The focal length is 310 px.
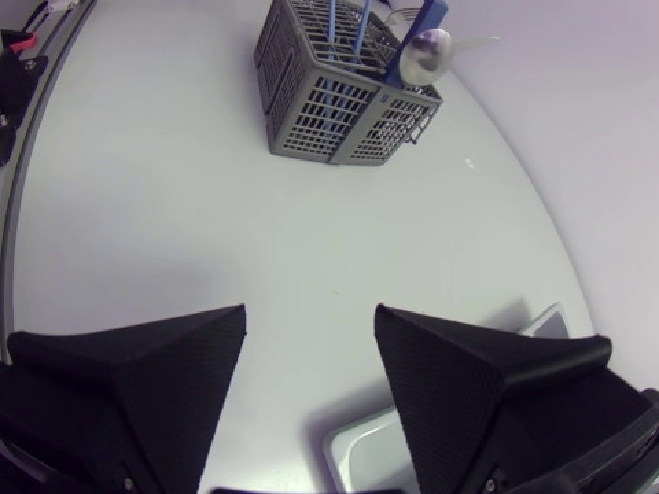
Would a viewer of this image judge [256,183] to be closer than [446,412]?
No

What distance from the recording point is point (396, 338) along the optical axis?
3.75 inches

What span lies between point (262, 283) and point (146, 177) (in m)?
0.139

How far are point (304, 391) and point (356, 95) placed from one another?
0.245 m

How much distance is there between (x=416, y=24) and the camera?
18.9cm

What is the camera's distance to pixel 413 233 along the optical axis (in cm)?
34.4

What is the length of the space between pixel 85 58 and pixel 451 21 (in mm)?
915

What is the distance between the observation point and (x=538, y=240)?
1.648 ft

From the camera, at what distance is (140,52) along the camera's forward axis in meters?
0.292

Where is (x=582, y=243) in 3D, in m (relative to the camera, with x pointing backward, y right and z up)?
(-0.538, 0.578, -0.001)

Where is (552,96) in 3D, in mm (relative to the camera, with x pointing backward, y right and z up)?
(-527, 528, 339)

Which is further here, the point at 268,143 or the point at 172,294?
the point at 268,143

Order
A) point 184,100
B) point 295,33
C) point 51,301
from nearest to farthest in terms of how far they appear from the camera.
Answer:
point 51,301 → point 295,33 → point 184,100

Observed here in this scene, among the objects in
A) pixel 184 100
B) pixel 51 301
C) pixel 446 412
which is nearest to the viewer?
pixel 446 412

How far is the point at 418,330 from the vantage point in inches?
3.06

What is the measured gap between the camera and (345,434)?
18.4 centimetres

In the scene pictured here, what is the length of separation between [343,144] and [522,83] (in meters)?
0.622

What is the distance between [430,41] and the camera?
17.6 centimetres

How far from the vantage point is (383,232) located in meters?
0.324

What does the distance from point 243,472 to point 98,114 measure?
35.1 centimetres

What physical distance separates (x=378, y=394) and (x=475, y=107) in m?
0.706

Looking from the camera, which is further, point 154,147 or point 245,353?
point 154,147

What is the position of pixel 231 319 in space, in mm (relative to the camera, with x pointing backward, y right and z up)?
(-105, -34, -26)
